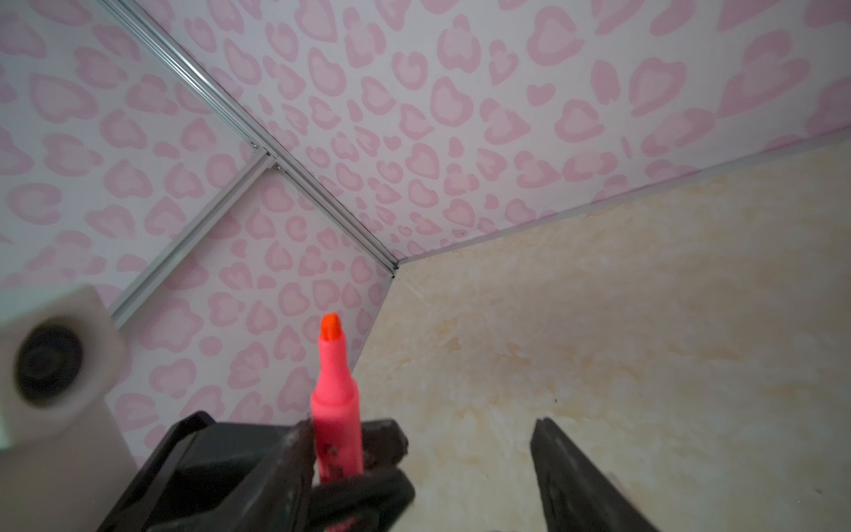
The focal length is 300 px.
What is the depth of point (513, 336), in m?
0.436
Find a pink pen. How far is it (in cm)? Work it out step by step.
Position in the image: (335, 397)
Edge pixels: (329, 314), (340, 479)
Size in pixels = sqrt((340 - 329)**2 + (479 - 314)**2) = 165 px
Actual size ~ 5.2 cm
Distance from the camera = focal length * actual size / size in pixels = 300 * 5.2 / 165 = 9.5 cm
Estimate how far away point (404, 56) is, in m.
0.445
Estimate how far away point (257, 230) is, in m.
0.645
